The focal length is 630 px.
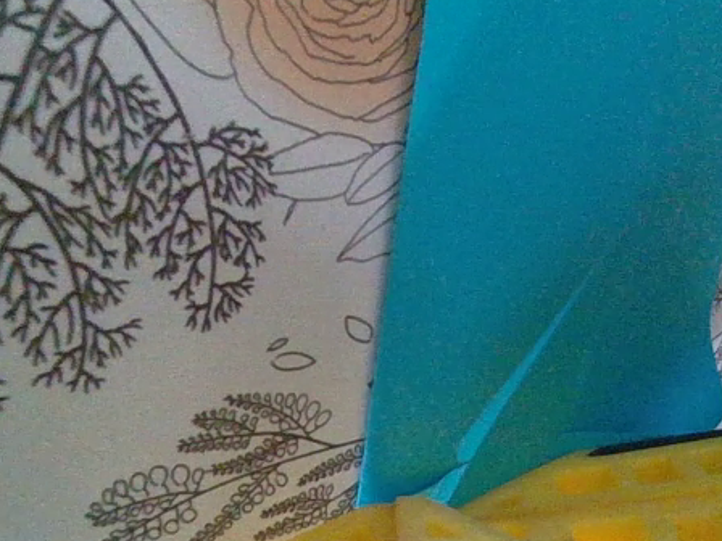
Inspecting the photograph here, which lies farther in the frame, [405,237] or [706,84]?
[706,84]

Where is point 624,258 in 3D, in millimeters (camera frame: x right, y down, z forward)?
(49, -2, 115)

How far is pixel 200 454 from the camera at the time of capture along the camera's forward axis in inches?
2.99

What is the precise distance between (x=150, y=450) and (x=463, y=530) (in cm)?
4.0

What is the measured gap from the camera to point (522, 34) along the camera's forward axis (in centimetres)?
8.8

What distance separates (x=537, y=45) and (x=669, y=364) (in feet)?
0.256

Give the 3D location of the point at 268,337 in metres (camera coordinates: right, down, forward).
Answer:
(-0.011, 0.008, 0.078)

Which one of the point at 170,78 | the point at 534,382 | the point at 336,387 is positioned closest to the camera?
the point at 170,78

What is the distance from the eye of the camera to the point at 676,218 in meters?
0.121

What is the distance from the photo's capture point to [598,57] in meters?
0.097

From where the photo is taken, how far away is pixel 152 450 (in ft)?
0.237

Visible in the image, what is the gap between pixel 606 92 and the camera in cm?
10.0

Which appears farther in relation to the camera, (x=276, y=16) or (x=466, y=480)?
(x=466, y=480)

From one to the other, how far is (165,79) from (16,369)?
32 mm

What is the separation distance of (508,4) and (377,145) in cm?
2.7

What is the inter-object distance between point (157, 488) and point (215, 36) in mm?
51

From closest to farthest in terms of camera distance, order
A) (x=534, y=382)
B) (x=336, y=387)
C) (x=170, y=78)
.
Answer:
(x=170, y=78)
(x=336, y=387)
(x=534, y=382)

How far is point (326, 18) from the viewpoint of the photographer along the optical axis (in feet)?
0.240

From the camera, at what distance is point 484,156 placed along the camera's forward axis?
0.090 metres

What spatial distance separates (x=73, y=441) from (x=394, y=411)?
4.4 centimetres

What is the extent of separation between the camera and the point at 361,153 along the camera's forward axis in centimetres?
8.0

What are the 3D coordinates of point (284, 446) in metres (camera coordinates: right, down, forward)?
(-0.010, 0.023, 0.083)
